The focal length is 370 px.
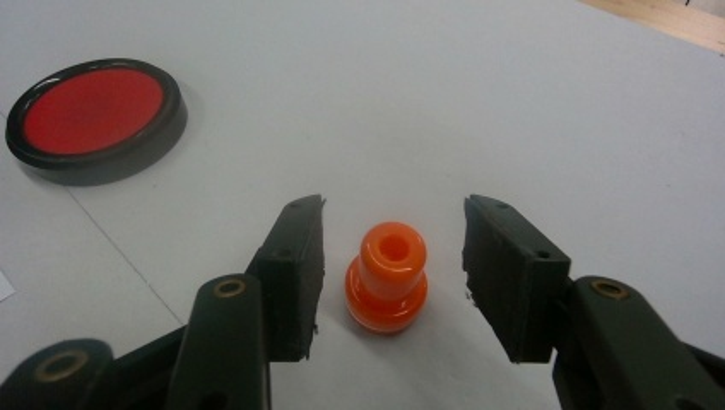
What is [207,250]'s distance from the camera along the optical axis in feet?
0.444

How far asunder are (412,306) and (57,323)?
114 mm

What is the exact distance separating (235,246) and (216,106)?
0.079 m

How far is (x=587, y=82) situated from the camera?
0.200 metres

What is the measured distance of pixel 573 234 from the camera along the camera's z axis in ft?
0.476

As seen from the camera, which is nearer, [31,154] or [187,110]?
[31,154]

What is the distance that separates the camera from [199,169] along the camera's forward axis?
156mm

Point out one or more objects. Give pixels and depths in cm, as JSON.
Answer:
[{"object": "small orange peg", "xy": [387, 277], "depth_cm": 9.7}]

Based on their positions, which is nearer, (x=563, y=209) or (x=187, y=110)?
(x=563, y=209)

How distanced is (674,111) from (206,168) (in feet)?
0.759

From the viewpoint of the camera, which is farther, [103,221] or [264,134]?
[264,134]

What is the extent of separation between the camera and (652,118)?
186 mm

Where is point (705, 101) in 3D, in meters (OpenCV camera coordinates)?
(0.182, -0.055, 0.195)

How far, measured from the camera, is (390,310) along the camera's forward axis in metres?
0.110

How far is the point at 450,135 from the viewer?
6.79 inches

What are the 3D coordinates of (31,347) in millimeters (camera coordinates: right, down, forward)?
(-102, 44, 115)

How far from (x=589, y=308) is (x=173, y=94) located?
17.2 cm

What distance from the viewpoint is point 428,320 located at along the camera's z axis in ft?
0.407
